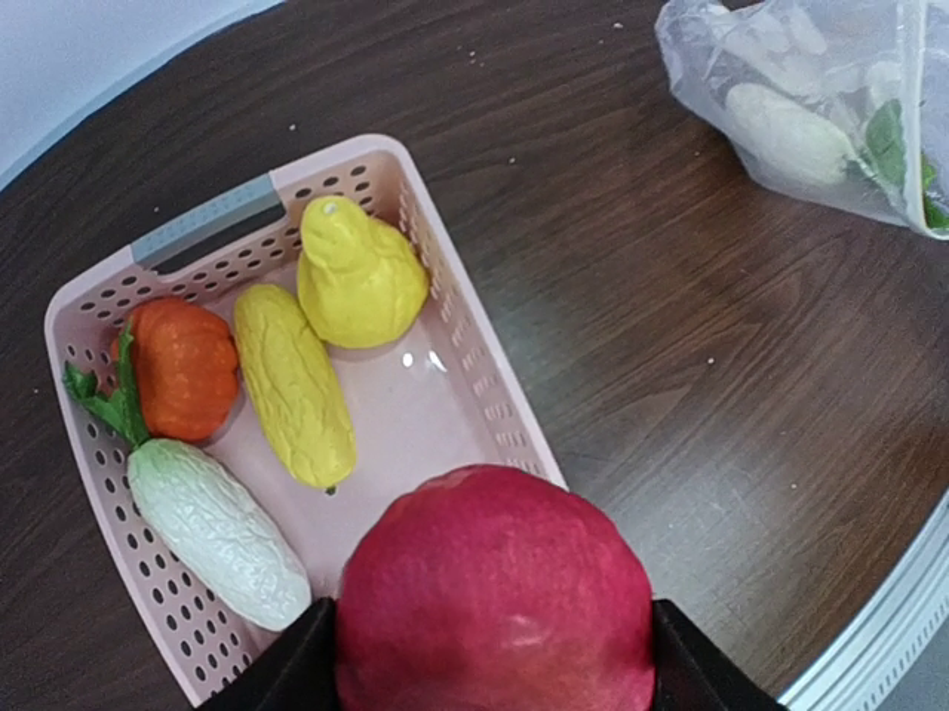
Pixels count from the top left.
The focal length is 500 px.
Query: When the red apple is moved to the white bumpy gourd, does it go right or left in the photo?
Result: left
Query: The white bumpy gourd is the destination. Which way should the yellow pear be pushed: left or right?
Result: left
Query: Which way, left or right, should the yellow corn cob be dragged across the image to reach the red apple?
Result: right
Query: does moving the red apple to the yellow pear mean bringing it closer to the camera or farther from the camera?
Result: farther
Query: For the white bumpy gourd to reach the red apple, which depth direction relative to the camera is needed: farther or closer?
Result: closer
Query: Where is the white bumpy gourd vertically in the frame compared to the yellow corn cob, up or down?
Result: down
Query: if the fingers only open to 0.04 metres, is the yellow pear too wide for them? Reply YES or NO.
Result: YES.
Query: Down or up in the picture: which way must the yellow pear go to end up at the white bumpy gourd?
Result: down
